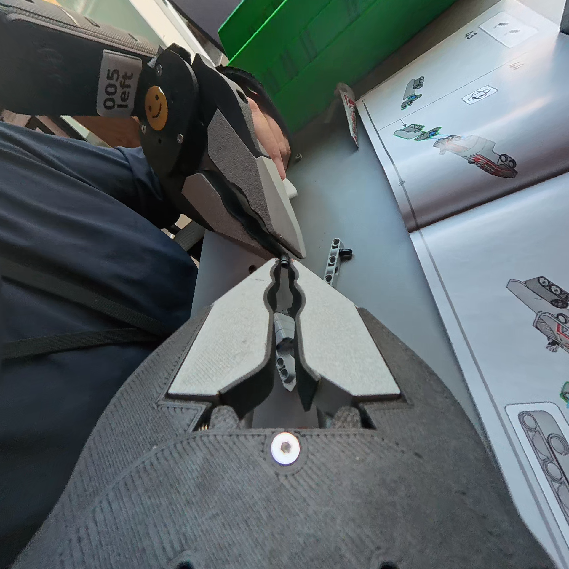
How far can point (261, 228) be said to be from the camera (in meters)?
0.162

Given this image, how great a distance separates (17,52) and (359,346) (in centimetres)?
18.8

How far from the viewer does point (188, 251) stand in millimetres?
540

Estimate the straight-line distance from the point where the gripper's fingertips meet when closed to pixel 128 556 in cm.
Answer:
13.1

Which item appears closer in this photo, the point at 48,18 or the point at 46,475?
the point at 48,18

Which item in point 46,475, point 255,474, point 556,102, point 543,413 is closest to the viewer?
point 255,474

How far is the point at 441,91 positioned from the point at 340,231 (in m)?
0.136

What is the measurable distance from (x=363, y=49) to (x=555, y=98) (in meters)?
0.202

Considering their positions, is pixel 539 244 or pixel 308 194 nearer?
pixel 539 244

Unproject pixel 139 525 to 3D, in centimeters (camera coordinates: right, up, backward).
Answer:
(-2.4, -4.0, -4.0)

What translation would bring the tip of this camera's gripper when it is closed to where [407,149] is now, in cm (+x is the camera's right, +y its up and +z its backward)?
(8.9, 8.3, -1.8)

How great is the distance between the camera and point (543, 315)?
0.110m

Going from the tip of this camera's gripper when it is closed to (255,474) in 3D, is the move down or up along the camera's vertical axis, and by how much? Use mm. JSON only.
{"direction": "down", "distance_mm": 51}

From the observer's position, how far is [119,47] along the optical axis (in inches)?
5.40

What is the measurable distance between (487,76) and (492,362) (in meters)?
0.204

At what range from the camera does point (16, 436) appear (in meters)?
0.189

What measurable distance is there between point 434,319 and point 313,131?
260 millimetres

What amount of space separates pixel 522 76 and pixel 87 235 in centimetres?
40.6

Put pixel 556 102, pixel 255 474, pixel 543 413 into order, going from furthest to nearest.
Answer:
pixel 556 102 > pixel 543 413 > pixel 255 474

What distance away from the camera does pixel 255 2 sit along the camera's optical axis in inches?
13.39

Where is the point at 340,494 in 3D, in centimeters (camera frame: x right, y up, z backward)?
(1.0, -3.8, -4.4)

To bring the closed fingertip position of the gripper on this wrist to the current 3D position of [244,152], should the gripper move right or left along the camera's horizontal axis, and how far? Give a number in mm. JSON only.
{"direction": "left", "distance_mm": 23}

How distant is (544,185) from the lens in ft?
0.418

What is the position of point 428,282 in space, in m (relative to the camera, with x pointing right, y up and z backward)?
(0.088, 0.001, -0.146)

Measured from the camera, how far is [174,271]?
335 mm

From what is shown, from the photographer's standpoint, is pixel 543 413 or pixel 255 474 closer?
pixel 255 474

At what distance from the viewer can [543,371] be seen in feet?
0.341
